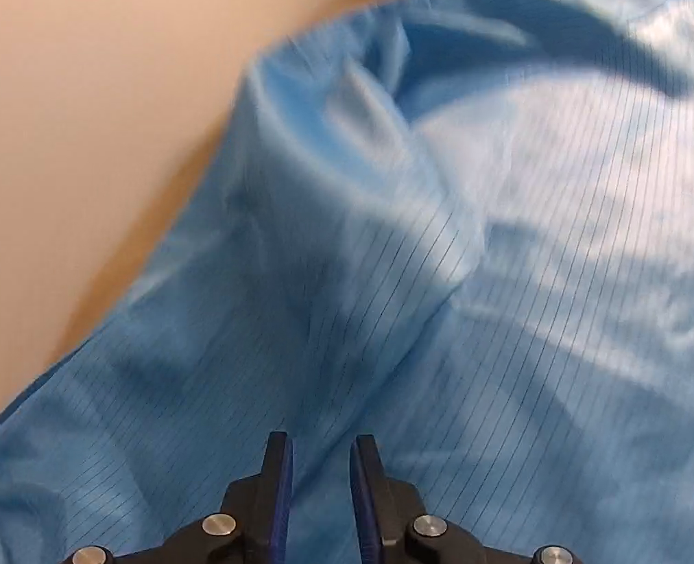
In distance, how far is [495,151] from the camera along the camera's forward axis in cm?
18.2

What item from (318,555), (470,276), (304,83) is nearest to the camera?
(318,555)

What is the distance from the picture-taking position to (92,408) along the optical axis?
0.535 feet

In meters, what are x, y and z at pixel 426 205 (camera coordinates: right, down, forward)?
(0.029, -0.028, 0.153)

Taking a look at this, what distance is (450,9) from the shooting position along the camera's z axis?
0.23 metres

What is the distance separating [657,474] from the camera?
10.1cm

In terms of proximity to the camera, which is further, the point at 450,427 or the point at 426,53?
the point at 426,53

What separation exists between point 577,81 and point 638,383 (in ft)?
0.57

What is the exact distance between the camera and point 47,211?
0.24 meters

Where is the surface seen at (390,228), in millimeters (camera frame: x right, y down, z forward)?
(15, -19, 145)

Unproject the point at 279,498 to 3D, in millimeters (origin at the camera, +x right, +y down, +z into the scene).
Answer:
(-14, 45, 81)

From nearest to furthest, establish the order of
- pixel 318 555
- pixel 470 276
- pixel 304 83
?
pixel 318 555 → pixel 470 276 → pixel 304 83

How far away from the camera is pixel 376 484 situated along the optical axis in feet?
0.27

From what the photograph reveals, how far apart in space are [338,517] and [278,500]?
49 millimetres

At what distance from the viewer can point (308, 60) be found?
0.22 m

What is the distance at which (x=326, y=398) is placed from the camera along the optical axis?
14.0cm

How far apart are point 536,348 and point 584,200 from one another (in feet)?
0.24

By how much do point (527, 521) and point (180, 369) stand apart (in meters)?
0.15

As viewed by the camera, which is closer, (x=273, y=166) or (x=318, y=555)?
(x=318, y=555)

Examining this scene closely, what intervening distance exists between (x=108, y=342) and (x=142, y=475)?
0.06 metres

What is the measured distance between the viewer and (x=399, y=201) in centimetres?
15.1

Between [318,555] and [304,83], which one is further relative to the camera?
[304,83]

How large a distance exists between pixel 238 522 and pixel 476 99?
0.22m
